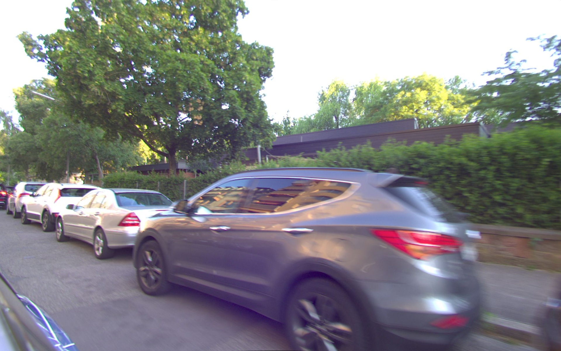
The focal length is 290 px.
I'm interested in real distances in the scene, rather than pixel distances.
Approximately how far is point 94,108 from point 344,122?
35995 millimetres

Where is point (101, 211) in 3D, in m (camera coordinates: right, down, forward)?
(-3.61, 0.75, 6.03)

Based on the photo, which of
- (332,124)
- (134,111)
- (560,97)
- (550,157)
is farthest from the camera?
(332,124)

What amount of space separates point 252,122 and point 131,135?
27.8 feet

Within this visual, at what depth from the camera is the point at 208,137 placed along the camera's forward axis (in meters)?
12.6

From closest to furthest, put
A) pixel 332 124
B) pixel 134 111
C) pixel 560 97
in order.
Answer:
pixel 560 97 < pixel 134 111 < pixel 332 124

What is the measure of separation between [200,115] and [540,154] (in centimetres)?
1114

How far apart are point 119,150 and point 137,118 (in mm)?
10885

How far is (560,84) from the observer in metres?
6.89

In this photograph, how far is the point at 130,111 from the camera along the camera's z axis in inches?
715

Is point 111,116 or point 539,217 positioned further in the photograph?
point 111,116

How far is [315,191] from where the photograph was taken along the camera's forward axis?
272 cm

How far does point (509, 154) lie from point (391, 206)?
17.4 feet

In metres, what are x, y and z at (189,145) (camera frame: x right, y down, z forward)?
(-4.55, -1.49, 15.37)

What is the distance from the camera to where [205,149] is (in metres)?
15.3

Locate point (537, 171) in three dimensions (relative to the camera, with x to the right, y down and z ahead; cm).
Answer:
(493, -6, 549)

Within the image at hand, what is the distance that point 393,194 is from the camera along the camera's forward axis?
2.27 meters

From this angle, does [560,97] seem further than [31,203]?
No

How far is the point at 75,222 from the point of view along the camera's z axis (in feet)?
23.2

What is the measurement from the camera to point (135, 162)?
94.9 feet

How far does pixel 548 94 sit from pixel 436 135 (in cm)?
482

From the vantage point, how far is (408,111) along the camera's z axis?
3204cm

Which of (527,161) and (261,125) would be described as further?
(261,125)
